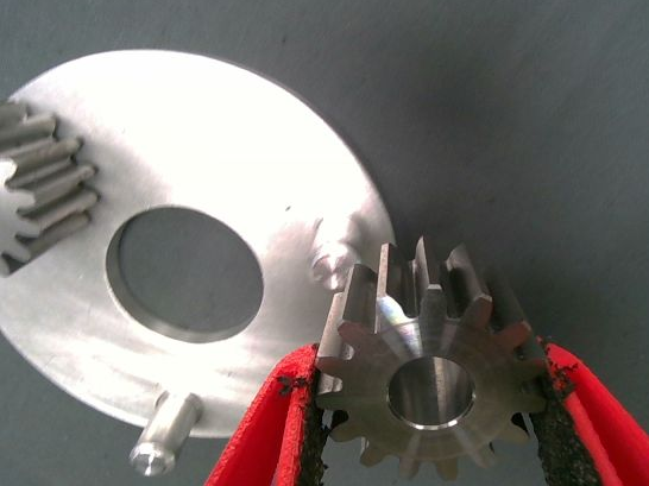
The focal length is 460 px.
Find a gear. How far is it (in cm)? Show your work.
Pixel: (429, 385)
Edge pixels: (348, 282), (495, 457)
Size in pixels = sqrt((495 - 348)^2 + (457 - 282)^2) = 229 px
Physical size ≈ 4.3 cm
Distance from the camera = focal length * physical size / size in pixels = 460 * 4.3 / 229 = 8.6 cm
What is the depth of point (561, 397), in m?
0.07
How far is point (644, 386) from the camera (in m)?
0.17
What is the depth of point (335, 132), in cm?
12.8
